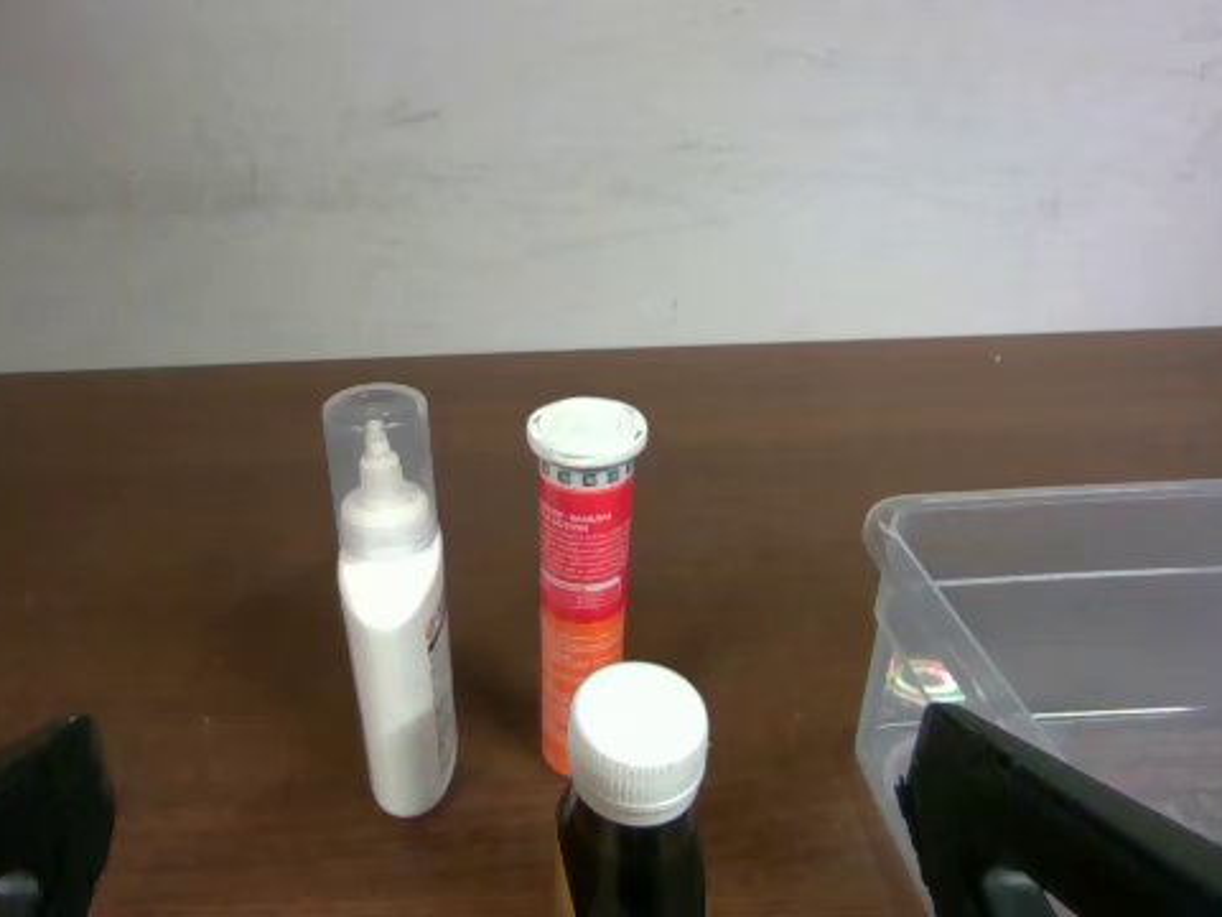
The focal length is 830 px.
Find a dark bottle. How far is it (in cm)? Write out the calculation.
Location: (635, 742)
Opposite edges: (569, 789), (696, 791)
Apparent size = sqrt((696 - 569)^2 + (791 - 789)^2) = 127 px
Physical size ≈ 2.7 cm
Depth = focal length * physical size / apparent size = 830 * 2.7 / 127 = 17.6 cm
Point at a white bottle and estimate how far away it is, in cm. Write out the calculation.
Location: (393, 582)
Opposite edges: (343, 606), (442, 597)
Apparent size = sqrt((442 - 343)^2 + (606 - 597)^2) = 99 px
Physical size ≈ 2.9 cm
Depth = focal length * physical size / apparent size = 830 * 2.9 / 99 = 24.3 cm
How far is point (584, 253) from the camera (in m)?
0.592
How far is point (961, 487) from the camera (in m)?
0.453
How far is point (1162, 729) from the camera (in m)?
0.305
